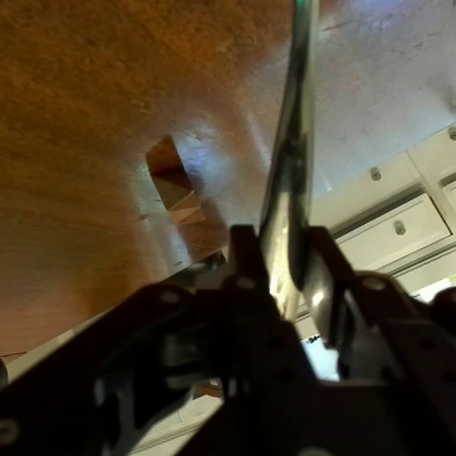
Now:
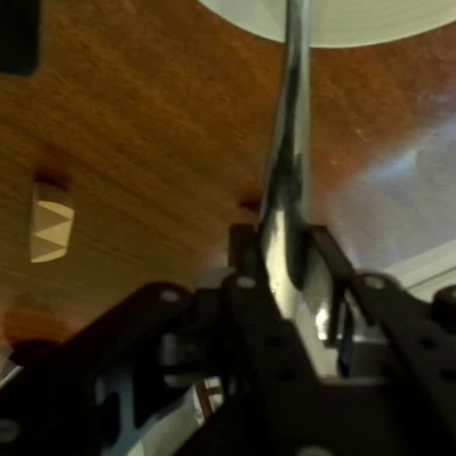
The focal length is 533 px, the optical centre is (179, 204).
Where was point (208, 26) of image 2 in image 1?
out of view
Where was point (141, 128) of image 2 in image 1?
[3, 118]
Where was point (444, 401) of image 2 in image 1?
on the gripper
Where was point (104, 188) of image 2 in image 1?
out of view
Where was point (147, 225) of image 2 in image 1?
[41, 215]
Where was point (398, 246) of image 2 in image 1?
[329, 178]
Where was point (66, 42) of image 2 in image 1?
out of view
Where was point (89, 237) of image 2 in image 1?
out of view
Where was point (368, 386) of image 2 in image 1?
on the gripper
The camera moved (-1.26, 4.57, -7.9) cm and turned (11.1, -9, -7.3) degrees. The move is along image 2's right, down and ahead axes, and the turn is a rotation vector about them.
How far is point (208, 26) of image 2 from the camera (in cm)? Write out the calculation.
In image 1: out of view, so can't triangulate
Estimated depth ≈ 25.9 cm
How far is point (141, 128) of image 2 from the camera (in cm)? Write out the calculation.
In image 1: (3, 118)
Lens distortion: small
Corrected for the turn = (3, 118) rotated by (-11.1, 9, 7.3) degrees = (99, 208)
Shift in y = 208 - 128 = 80 px
Pixels from centre = 208 - 204 = 4 px
Depth = (focal length * move down - pixels from centre * move ahead) / shift = (533 * 4.57 - 4 * (-7.9)) / 80 = (2435.81 - (-31.6)) / 80 = 2467.41 / 80 = 30.8 cm
